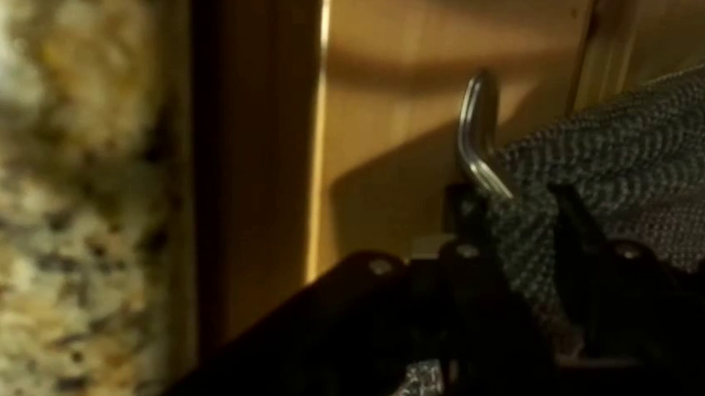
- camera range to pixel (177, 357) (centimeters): 10
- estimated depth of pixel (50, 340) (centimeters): 8
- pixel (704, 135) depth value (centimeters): 21
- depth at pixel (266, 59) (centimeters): 12
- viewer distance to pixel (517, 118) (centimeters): 18
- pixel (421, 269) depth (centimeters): 13
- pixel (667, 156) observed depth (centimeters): 20
